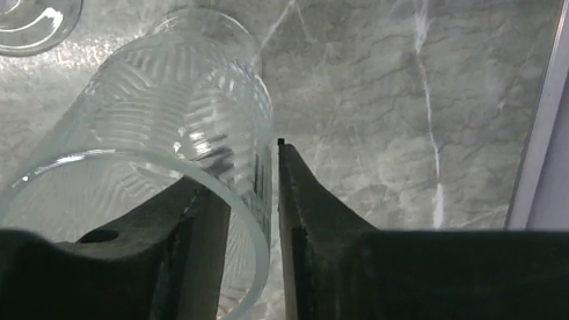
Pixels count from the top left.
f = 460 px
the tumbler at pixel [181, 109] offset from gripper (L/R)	left 19 mm
